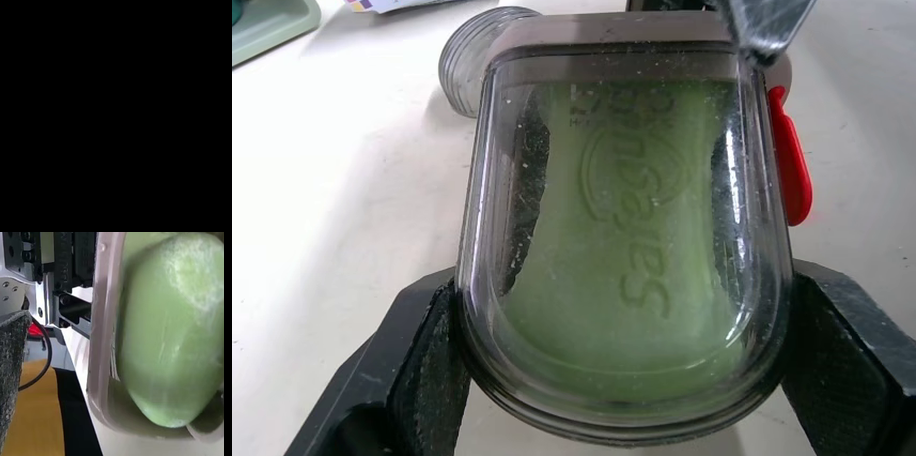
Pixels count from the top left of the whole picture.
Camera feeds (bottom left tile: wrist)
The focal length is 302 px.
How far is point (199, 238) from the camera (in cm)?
6.1
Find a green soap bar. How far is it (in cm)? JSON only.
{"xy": [181, 325], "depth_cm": 5.8}
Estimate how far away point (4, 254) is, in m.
0.152
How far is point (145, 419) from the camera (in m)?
0.074
